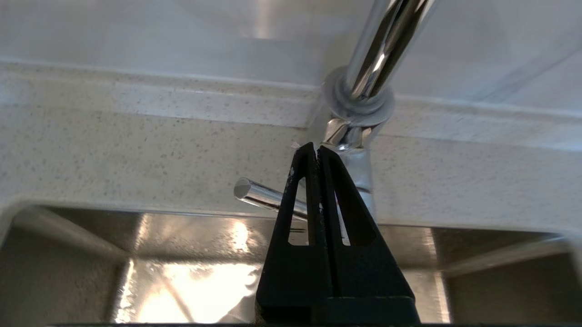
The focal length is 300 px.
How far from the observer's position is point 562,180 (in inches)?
13.92

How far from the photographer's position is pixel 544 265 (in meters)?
0.29

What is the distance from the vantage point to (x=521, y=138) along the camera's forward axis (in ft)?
1.22

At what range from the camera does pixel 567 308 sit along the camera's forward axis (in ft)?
0.90

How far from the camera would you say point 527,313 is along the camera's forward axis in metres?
0.30

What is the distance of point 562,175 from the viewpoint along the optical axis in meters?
0.36

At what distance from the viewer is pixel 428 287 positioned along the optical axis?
0.42 meters

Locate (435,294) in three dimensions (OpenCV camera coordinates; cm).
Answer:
(20.2, 17.8, 41.1)

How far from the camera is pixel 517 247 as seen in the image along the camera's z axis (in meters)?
0.32

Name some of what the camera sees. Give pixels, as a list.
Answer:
- shiny chrome gooseneck faucet (382, 50)

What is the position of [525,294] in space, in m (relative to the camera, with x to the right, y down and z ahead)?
(0.247, 0.134, 0.308)
